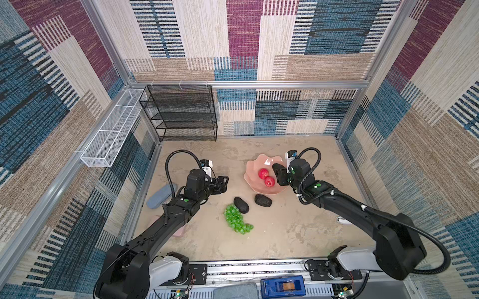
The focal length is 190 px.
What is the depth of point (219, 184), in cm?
76.6
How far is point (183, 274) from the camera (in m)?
0.660
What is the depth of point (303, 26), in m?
0.783
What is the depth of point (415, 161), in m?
0.720
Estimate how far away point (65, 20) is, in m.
0.621
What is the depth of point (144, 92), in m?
0.917
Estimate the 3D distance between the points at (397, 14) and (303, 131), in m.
0.675
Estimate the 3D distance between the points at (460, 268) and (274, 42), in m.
1.029
